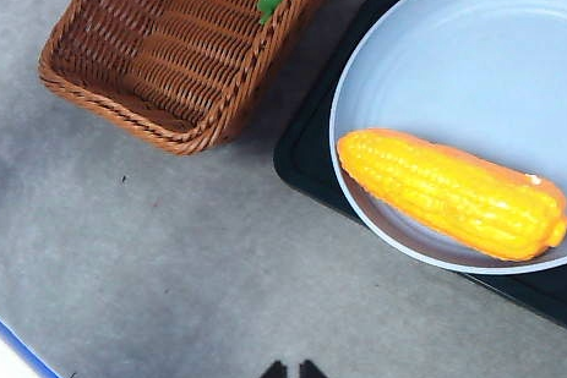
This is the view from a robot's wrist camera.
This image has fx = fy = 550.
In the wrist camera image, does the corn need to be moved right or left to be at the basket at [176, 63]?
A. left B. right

A.

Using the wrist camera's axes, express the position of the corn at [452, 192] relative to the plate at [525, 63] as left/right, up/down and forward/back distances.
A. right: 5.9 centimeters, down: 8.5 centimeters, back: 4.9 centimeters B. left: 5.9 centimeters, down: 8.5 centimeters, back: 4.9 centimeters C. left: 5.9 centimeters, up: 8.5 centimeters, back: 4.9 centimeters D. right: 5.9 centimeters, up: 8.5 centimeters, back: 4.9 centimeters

B.

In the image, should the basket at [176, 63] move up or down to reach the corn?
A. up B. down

B.

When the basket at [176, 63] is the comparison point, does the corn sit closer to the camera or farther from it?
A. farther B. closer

B.

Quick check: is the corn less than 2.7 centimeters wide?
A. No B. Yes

A.

